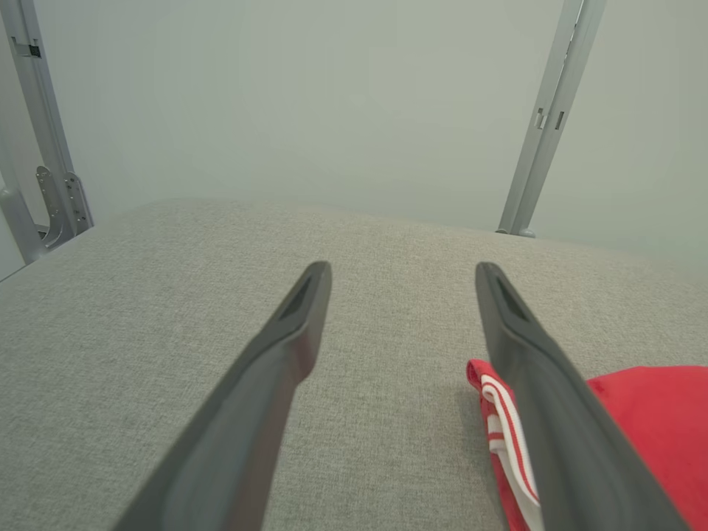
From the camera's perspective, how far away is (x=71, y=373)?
0.232 metres

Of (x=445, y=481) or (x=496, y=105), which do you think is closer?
(x=445, y=481)

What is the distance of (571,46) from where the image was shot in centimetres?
56.5

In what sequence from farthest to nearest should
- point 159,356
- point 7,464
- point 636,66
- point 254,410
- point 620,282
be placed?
point 636,66
point 620,282
point 159,356
point 7,464
point 254,410

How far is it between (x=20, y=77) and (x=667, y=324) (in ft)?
3.300

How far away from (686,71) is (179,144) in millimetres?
942

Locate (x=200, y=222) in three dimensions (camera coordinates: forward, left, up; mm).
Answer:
(402, 163, 46)

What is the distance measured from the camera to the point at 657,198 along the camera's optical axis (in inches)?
26.53

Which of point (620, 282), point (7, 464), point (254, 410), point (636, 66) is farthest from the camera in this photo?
point (636, 66)

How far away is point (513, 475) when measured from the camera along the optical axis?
173mm

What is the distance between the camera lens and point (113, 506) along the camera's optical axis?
175mm

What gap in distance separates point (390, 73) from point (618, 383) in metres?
0.580

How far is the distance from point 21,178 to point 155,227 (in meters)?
0.510

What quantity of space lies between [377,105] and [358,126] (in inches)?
2.03

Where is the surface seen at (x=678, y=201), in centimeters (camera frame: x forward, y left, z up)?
(67.2, -68.4, 13.4)

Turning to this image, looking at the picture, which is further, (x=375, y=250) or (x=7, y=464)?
(x=375, y=250)

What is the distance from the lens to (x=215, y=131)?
68.8cm

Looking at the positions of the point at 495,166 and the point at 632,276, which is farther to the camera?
the point at 495,166

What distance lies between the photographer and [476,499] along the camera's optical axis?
181 millimetres

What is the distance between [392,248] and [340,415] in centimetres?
20.3

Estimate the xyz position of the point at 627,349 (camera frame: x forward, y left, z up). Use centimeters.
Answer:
(26.8, -22.1, -6.9)

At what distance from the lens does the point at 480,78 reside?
59.9cm

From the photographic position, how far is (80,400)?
0.218 meters
